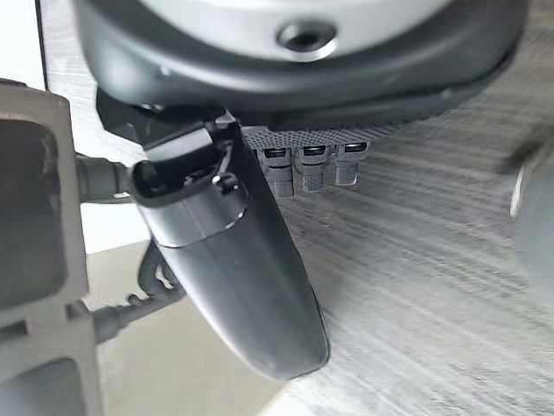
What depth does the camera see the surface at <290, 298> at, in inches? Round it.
It's roughly 4 in from the lens.
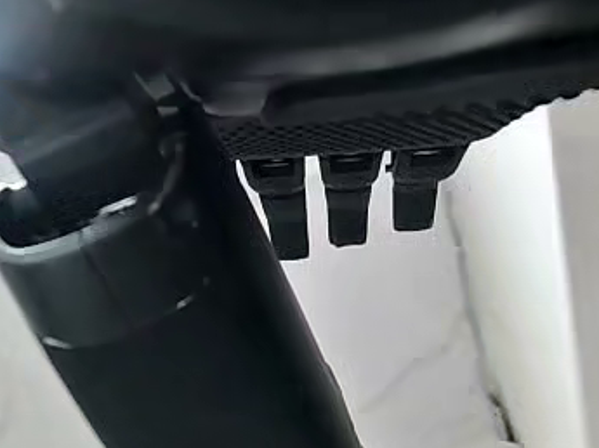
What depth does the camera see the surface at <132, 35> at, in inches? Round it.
It's roughly 2 in from the lens.
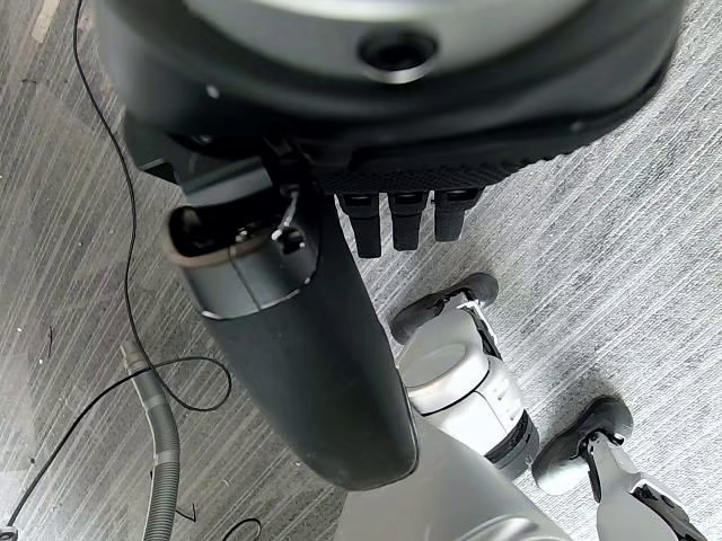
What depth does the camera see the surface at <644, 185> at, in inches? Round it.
It's roughly 20 in from the lens.
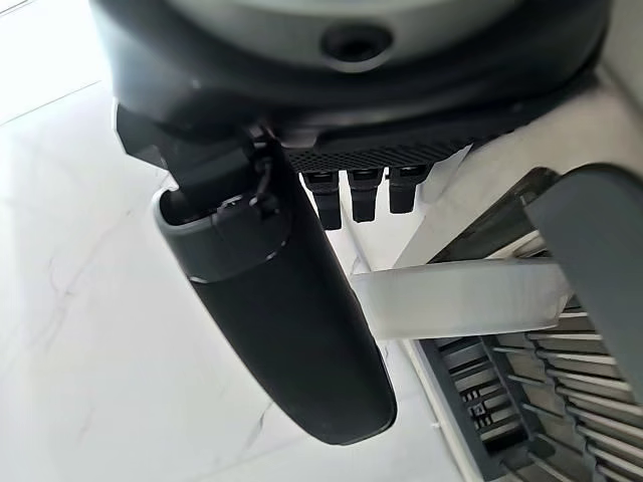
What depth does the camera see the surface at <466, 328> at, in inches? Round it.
It's roughly 5 in from the lens.
